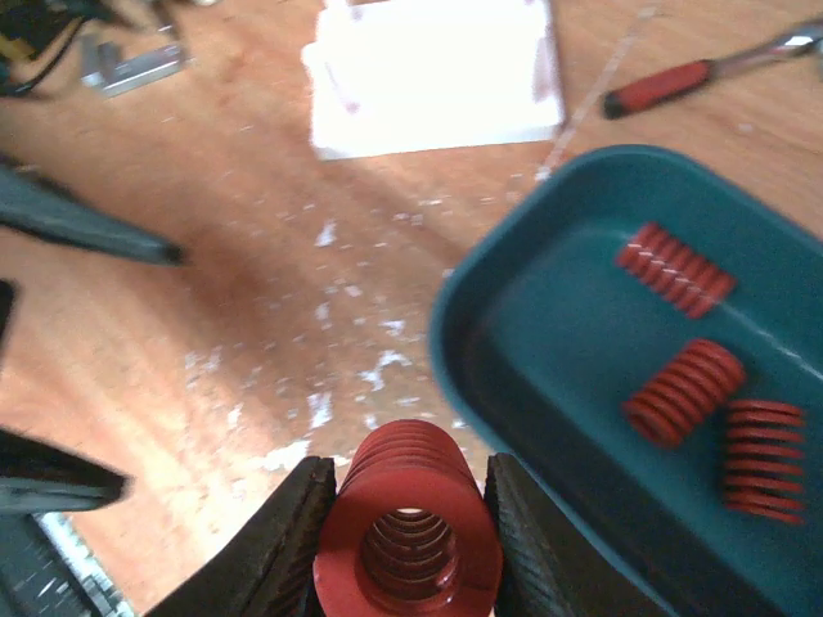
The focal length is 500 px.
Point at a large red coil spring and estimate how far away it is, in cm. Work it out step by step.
Pixel: (682, 275)
Edges: (632, 238), (717, 302)
Size in pixels = √((717 − 632)² + (302 − 238)²) = 106 px
Real size ≈ 5.2 cm
Depth = focal length × real size / size in pixels = 500 × 5.2 / 106 = 24.5 cm
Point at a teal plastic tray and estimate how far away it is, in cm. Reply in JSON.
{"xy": [547, 334], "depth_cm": 27.8}
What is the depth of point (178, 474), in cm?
28.7
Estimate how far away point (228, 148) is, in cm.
35.6
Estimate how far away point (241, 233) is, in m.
0.332
